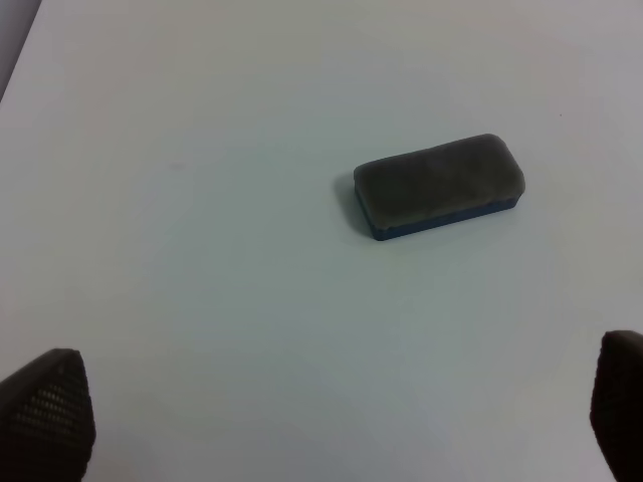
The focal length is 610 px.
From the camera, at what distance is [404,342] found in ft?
1.245

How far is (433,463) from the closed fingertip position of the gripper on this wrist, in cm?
24.7

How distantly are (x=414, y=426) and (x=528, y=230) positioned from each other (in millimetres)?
162

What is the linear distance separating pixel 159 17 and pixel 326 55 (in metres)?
0.152

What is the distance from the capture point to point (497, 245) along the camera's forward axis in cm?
41.8

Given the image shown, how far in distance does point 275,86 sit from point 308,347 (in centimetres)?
22.6

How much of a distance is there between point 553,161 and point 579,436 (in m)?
0.203

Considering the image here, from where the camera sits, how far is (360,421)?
0.354 metres

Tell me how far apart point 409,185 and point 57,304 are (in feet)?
0.790

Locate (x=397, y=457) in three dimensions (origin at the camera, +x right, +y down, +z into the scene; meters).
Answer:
(0.040, 0.120, 0.343)

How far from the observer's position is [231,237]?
1.375ft

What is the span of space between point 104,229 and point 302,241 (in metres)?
0.135

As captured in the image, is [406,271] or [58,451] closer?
[58,451]

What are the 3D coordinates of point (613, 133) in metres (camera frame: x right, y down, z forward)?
(0.221, -0.084, 0.474)

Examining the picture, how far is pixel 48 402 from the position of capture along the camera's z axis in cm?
10.4

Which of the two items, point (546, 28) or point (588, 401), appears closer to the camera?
point (588, 401)

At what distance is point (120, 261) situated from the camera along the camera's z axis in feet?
1.339

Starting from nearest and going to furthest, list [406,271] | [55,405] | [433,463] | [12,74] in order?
1. [55,405]
2. [433,463]
3. [406,271]
4. [12,74]

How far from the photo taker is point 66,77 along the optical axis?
497 mm

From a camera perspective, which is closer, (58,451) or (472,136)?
(58,451)

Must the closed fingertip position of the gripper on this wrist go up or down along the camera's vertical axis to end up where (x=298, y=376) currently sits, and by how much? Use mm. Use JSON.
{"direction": "down", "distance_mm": 52}

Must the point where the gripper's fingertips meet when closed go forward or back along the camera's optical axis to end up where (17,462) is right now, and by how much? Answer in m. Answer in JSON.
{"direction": "back", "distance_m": 0.025}

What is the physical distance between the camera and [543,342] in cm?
38.0

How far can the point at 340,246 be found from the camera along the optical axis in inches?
16.39

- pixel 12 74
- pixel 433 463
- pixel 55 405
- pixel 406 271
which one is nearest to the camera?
pixel 55 405

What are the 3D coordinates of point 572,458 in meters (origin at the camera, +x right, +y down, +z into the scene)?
(0.137, 0.120, 0.344)

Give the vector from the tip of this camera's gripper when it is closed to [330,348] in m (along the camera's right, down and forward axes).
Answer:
(0.000, 0.038, 0.257)
